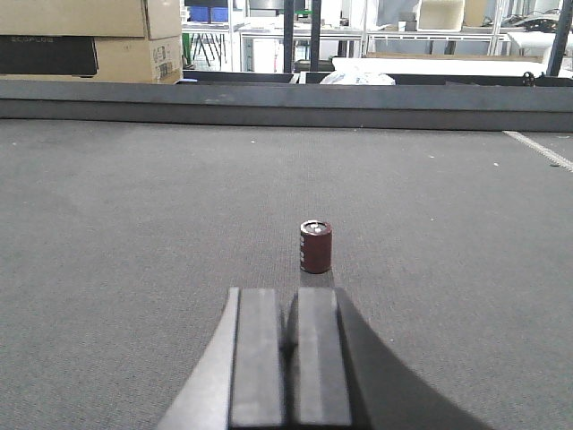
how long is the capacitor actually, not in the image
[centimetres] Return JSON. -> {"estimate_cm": 4.9}
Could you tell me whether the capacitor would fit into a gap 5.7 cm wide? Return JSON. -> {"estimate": true}
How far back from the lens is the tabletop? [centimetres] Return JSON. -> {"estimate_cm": 48.3}
